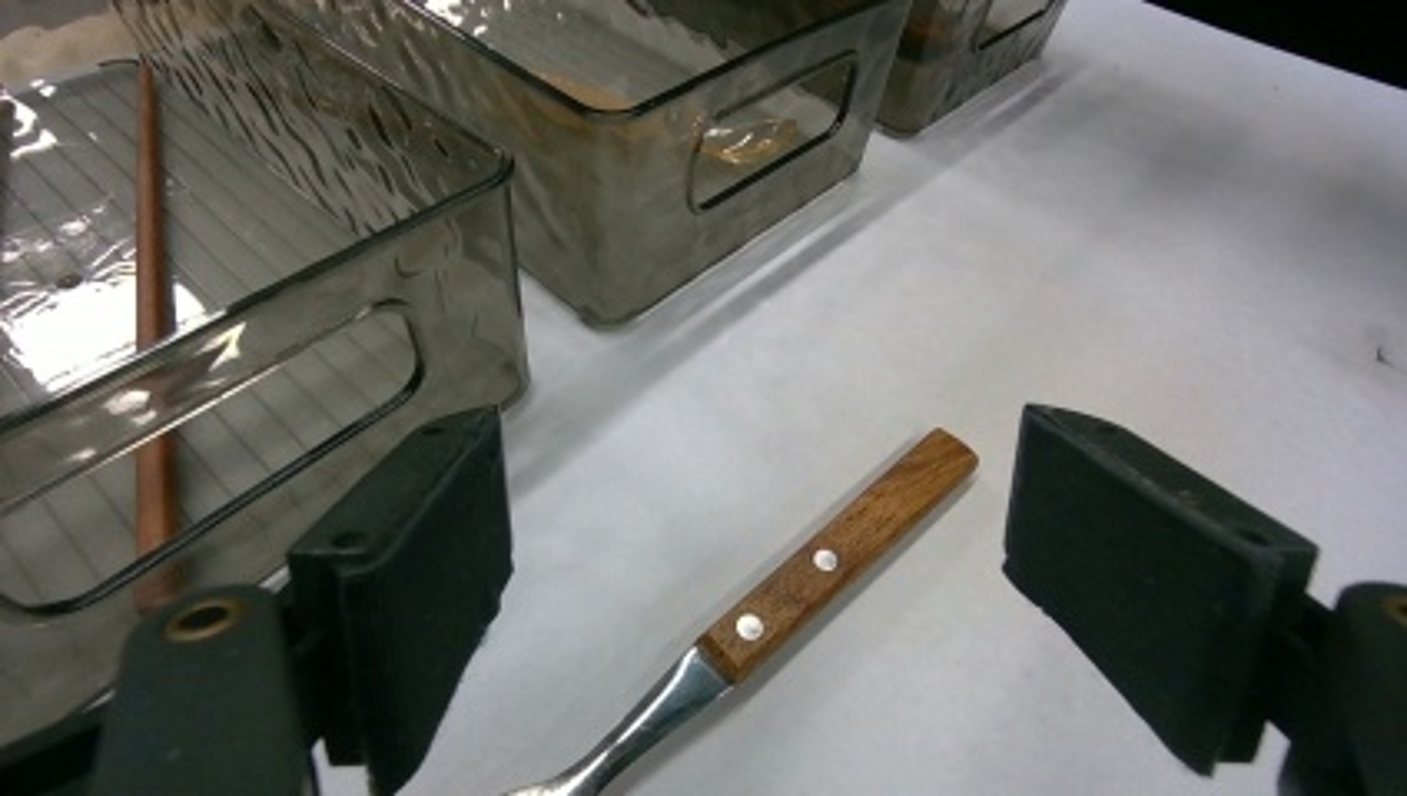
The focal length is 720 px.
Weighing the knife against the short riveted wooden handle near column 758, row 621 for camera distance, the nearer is the short riveted wooden handle.
